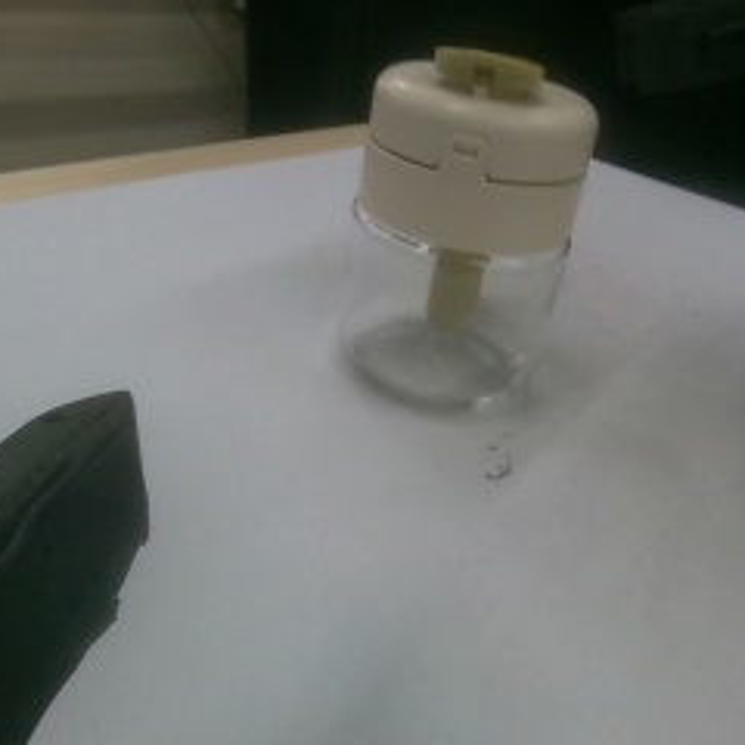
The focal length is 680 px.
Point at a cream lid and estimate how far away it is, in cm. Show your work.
Pixel: (479, 131)
Edges: (371, 133), (585, 169)
Apparent span = sqrt((585 - 371)**2 + (169 - 133)**2) = 217 px
Physical span ~ 7.2 cm
Distance = focal length * physical span / apparent span = 680 * 7.2 / 217 = 22.6 cm
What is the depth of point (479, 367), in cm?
25.7
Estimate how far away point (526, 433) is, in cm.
26.4
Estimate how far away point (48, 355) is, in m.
0.260
